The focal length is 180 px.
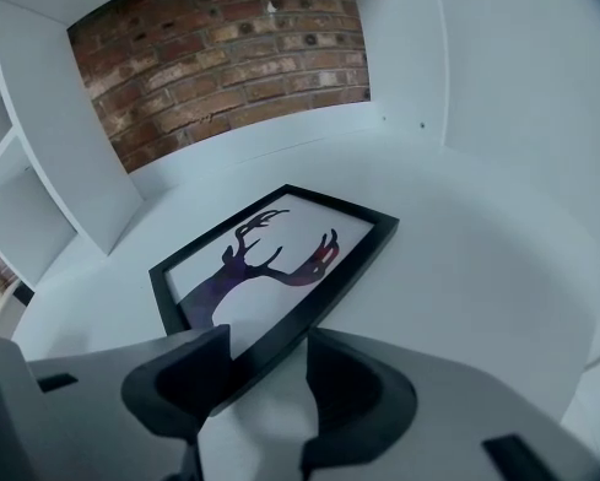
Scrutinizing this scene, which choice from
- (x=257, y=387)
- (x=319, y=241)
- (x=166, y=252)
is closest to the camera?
(x=257, y=387)

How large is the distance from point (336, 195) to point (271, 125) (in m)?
0.302

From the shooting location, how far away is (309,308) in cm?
12.1

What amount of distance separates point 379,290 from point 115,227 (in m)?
0.417

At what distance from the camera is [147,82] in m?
0.276

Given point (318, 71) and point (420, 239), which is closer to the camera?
point (420, 239)

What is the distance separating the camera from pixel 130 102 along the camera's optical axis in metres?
0.281

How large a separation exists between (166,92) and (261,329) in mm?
564

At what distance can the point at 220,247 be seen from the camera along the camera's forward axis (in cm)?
15.0

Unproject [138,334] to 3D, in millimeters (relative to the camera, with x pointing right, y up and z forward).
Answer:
(-140, -85, 116)

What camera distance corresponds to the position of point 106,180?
0.770ft

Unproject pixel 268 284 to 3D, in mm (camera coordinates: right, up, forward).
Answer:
(-22, -31, 128)

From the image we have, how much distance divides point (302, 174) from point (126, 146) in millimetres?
489

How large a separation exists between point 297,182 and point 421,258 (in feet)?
0.637

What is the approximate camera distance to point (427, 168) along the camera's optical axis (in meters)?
0.266

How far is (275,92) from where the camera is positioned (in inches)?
16.85

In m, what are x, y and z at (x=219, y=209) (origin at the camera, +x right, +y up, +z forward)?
(-0.117, 0.046, 0.250)

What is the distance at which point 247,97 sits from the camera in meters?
0.408

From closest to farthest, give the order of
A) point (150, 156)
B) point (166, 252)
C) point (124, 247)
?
point (166, 252) < point (124, 247) < point (150, 156)

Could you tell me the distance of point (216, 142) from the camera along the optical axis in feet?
1.240

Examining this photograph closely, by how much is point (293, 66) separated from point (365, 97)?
26.6cm

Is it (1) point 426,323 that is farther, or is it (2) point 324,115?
(2) point 324,115

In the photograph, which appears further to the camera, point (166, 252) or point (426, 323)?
point (166, 252)
